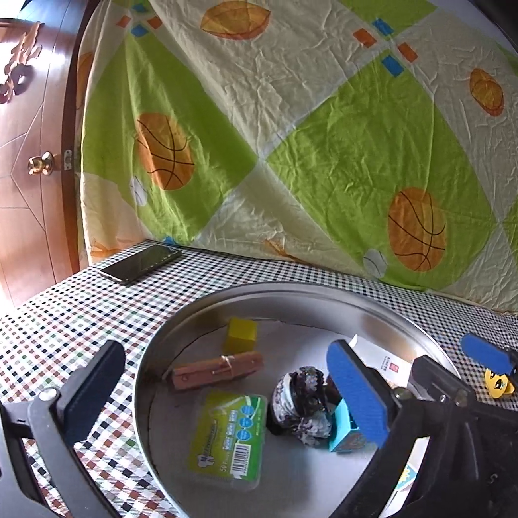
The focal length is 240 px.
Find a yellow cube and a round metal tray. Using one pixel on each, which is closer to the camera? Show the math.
Yellow cube: at (240, 336), depth: about 22.6 cm
Round metal tray: at (311, 290), depth: about 26.7 cm
Depths: 22.6 < 26.7
Answer: yellow cube
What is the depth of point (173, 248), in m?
0.525
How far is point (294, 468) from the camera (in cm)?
13.0
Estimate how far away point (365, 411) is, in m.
0.068
